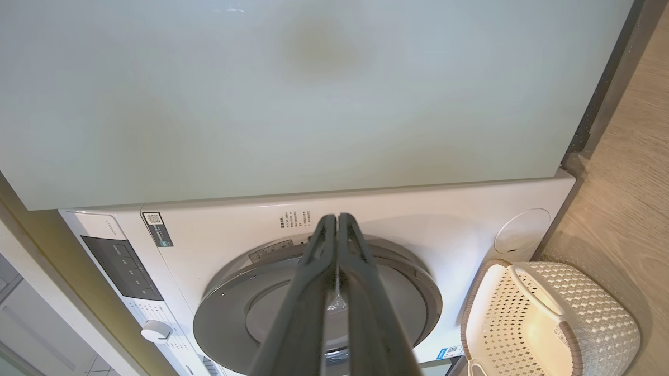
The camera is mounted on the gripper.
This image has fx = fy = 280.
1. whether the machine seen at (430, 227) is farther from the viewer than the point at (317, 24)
Yes.
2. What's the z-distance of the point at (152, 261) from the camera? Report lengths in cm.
41
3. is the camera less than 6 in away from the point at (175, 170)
No.
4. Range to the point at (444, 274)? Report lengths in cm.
53
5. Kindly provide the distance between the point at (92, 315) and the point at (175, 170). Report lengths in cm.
38
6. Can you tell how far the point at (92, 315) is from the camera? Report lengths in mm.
481
